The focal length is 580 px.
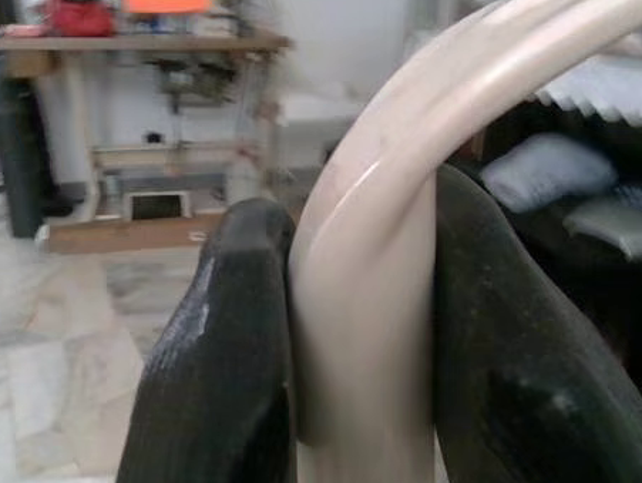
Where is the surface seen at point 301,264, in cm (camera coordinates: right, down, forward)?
(-0.3, 0.3, 7.2)

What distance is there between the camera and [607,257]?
40.14 inches

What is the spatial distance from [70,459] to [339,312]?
3.919ft

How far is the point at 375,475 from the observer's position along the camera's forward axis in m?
0.081

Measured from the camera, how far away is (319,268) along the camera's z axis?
0.069m

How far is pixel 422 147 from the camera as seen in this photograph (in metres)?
0.062

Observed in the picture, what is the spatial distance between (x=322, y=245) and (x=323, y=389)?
0.020 metres

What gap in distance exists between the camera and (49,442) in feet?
3.678

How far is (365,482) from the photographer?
0.268 ft

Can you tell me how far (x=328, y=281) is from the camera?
0.227ft

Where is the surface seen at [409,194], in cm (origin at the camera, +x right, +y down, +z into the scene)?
(1.0, -0.5, 6.5)

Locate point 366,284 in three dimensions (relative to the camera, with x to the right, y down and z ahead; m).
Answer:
(0.005, 0.005, 0.067)

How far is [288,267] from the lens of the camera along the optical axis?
0.076m

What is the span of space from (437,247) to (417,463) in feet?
0.106

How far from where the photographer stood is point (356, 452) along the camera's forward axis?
7.9cm

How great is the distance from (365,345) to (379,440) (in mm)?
17
